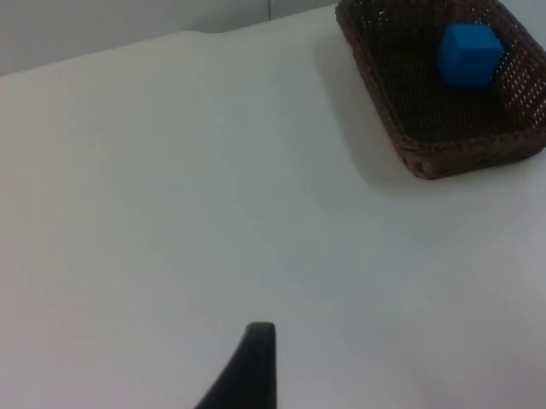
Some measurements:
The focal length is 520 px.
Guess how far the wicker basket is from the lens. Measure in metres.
0.532 m.
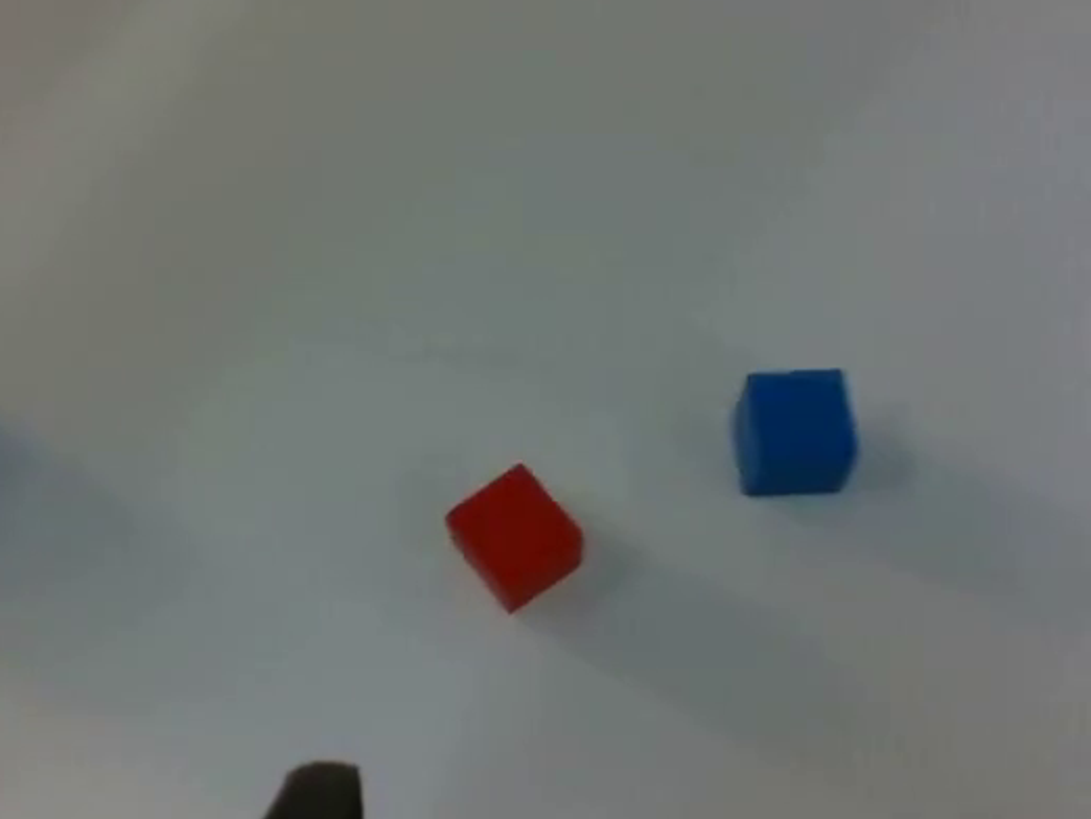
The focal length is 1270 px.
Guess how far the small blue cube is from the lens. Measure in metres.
0.373 m.
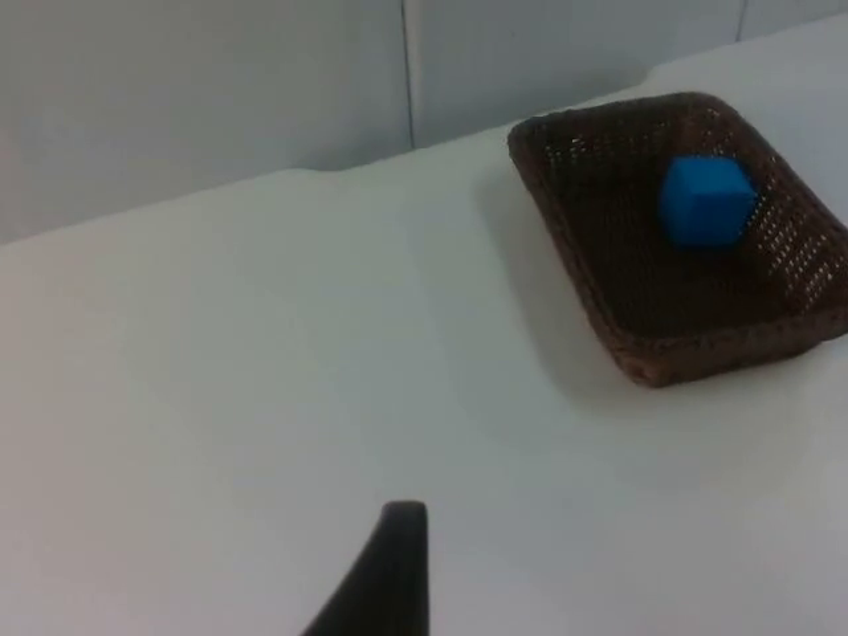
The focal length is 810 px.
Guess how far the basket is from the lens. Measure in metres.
0.558 m.
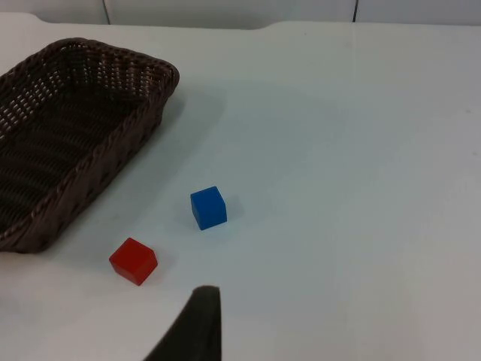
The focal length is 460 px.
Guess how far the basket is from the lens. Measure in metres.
0.483 m.
